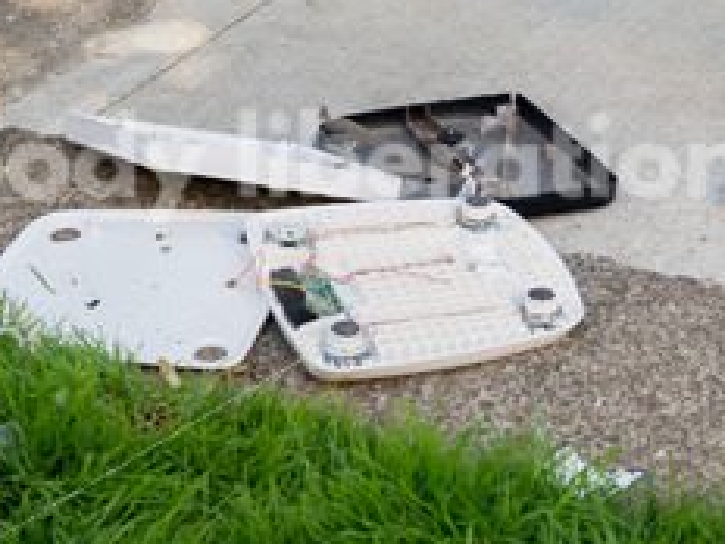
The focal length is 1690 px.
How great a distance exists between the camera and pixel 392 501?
6.11ft

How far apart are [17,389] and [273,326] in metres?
0.39

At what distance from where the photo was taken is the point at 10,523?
1.86 meters

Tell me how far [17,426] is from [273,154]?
66 cm

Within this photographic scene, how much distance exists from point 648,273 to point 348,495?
706mm

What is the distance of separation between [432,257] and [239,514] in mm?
586

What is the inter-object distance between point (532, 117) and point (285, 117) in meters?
0.40

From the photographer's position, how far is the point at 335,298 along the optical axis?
2.25 metres

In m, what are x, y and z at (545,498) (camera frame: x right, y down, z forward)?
(0.20, 0.25, 1.87)

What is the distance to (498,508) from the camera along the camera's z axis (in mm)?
1841

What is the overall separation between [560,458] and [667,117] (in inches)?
38.7

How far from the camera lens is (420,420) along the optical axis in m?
2.02

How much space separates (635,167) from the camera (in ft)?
8.68

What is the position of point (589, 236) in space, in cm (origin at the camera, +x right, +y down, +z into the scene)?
(33, -5, 247)

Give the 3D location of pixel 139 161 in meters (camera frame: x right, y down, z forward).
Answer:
(-0.32, -0.16, 2.48)

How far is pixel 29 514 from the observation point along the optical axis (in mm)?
1878

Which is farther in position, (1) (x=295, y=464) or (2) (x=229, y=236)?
(2) (x=229, y=236)

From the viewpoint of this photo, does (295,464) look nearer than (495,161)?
Yes

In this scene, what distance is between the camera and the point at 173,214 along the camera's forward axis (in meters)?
2.45

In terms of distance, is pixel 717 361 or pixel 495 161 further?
pixel 495 161

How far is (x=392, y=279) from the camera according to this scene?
7.48 ft
